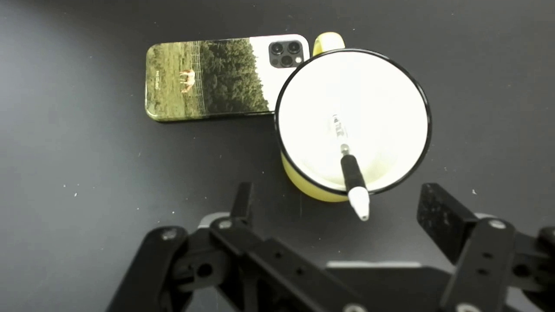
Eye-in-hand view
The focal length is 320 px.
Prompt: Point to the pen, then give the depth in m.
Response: (352, 171), 0.182 m

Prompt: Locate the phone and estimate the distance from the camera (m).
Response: (226, 78), 0.285 m

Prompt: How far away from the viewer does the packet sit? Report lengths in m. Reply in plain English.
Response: I don't see any packet in this image.

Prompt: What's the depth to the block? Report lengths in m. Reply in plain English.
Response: I don't see the block anywhere in the frame.

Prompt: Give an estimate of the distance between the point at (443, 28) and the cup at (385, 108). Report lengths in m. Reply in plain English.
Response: It comes to 0.173 m.

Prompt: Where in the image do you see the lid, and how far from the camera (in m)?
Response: I can't tell, because I don't see any lid.

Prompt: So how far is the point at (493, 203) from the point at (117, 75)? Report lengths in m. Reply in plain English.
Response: My estimate is 0.349 m.

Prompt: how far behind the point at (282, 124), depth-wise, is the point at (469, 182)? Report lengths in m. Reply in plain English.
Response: My estimate is 0.079 m.

